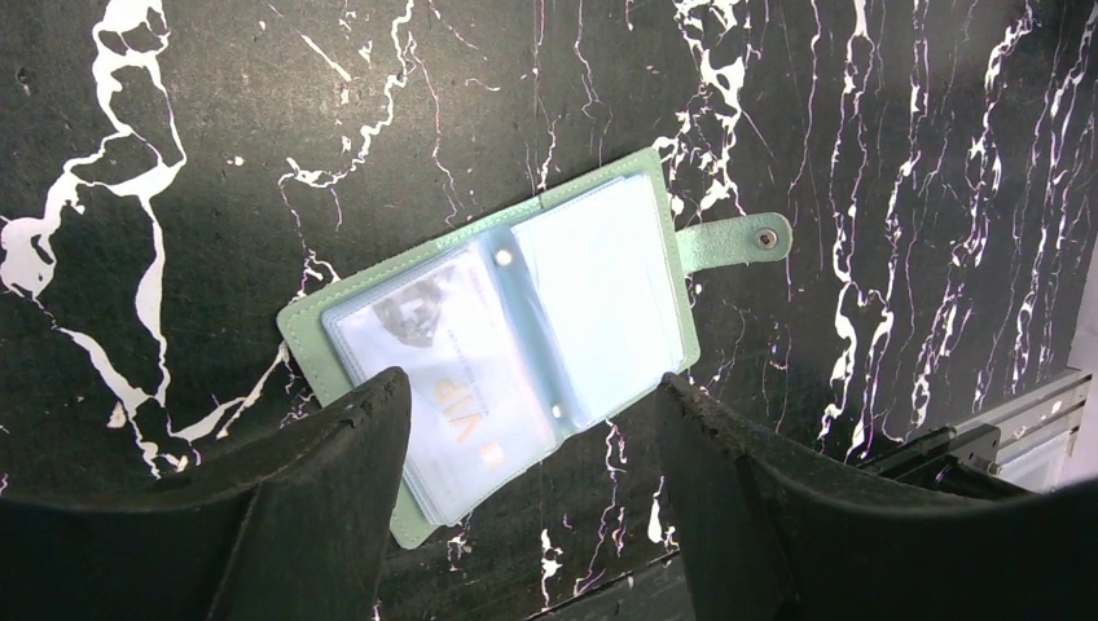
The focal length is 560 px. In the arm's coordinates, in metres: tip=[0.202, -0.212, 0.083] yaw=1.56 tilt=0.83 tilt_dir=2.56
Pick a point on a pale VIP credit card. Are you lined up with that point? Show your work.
Pale VIP credit card: at (433, 329)
Spot straight below the gripper: (447, 336)
Gap right in the picture: about -0.005 m
Gap up in the picture: about 0.003 m
Picture right, in the arm's axes = (cos(yaw), sin(yaw)) = (cos(1.56), sin(1.56)) = (0.011, 1.000)
Picture up, in the arm's axes = (-sin(yaw), cos(yaw)) = (-1.000, 0.011)
Move = gap right * picture right + gap up * picture up = -0.005 * (0.011, 1.000) + 0.003 * (-1.000, 0.011) = (-0.003, -0.005) m
New position = tip + move = (0.202, -0.212) + (-0.003, -0.005) = (0.199, -0.217) m
Length of the move = sqrt((-0.003)^2 + (-0.005)^2) = 0.006 m
Lined up (within 0.02 m)? 0.006 < 0.02, so yes
